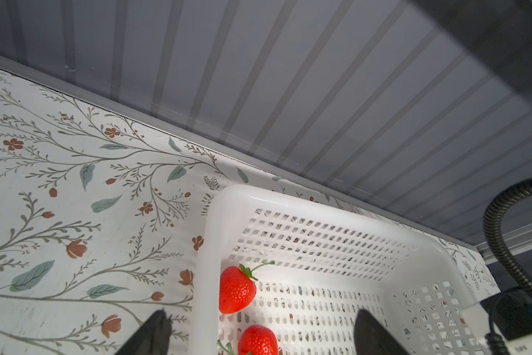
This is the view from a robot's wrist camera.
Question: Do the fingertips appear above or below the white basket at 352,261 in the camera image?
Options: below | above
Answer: below

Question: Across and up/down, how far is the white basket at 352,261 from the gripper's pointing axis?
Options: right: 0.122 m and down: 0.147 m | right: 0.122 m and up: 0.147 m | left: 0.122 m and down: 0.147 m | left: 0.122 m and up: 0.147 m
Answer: right: 0.122 m and down: 0.147 m

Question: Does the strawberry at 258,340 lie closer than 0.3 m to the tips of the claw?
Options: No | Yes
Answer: Yes

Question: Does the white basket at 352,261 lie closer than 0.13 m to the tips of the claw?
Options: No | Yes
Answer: No

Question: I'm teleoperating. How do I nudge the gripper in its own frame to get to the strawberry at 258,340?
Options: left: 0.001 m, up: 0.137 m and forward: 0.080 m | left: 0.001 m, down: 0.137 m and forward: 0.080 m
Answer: left: 0.001 m, down: 0.137 m and forward: 0.080 m

